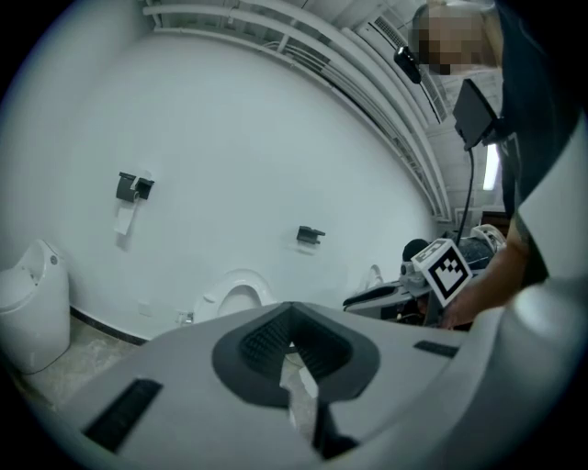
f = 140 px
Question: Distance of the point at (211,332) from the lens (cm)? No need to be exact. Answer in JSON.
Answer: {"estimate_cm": 6}

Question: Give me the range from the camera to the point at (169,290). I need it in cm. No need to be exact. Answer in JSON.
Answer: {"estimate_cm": 62}

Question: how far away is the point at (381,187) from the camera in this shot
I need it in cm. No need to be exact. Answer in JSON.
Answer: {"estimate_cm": 146}

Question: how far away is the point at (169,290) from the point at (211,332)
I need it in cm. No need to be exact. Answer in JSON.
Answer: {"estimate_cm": 93}

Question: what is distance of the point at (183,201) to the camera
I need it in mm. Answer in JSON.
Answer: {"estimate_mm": 641}

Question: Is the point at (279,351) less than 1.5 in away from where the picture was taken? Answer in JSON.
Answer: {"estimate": false}

